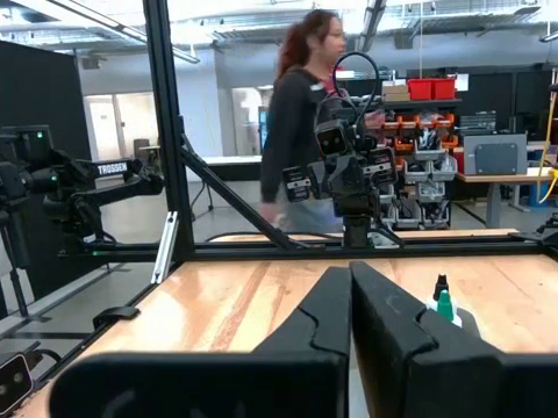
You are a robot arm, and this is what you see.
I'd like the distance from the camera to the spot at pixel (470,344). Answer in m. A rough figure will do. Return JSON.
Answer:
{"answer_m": 0.06}
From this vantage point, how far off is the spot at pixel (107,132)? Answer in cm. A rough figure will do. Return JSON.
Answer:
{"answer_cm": 504}
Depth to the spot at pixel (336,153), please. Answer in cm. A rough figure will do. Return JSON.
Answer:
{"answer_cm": 60}
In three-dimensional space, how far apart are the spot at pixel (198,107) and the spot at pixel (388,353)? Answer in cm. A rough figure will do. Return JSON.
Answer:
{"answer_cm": 533}
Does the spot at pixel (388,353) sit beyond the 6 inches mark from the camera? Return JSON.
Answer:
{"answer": false}
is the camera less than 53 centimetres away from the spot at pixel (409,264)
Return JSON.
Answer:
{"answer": false}
